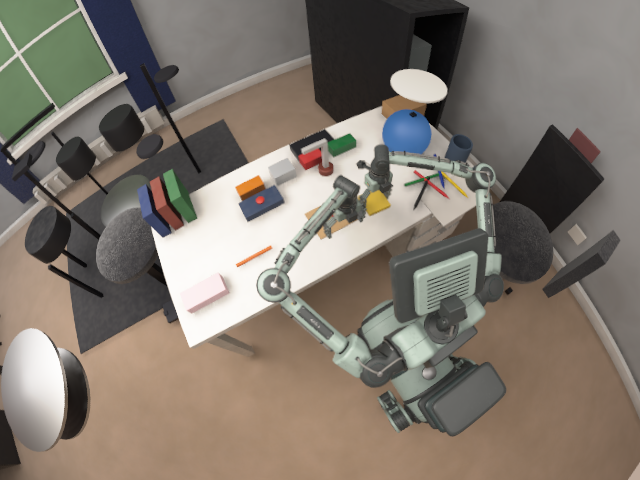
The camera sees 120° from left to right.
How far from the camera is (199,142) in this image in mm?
2550

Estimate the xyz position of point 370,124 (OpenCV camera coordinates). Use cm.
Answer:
(26.2, -59.9, 149.7)

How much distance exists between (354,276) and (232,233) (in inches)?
36.19

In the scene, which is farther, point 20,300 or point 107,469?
point 20,300

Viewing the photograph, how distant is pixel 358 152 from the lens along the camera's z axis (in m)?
1.410

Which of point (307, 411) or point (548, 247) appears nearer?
point (548, 247)

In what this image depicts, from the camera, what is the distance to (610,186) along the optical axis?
1.185m

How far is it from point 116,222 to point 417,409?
174.7cm

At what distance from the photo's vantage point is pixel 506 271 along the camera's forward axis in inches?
51.62

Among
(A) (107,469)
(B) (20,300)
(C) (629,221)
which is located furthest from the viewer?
(B) (20,300)

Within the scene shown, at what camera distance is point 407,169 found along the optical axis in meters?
1.349

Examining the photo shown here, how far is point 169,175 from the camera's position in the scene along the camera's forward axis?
119.7 cm

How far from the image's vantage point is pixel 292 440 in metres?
1.480

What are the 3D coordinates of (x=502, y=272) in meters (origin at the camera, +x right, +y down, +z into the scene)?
(0.901, 0.160, 1.320)

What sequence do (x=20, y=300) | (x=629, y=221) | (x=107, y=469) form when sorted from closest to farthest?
1. (x=629, y=221)
2. (x=107, y=469)
3. (x=20, y=300)

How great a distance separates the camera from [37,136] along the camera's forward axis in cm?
184.7

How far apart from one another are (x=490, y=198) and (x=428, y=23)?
4.464 feet

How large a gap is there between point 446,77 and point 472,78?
355 millimetres

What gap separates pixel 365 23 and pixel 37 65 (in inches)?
103.43

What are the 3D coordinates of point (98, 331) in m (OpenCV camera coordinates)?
(-1.654, 0.683, 1.797)

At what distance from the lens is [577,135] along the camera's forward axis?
113.5 cm

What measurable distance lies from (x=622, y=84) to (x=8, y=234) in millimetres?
5437

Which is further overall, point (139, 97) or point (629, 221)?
point (139, 97)
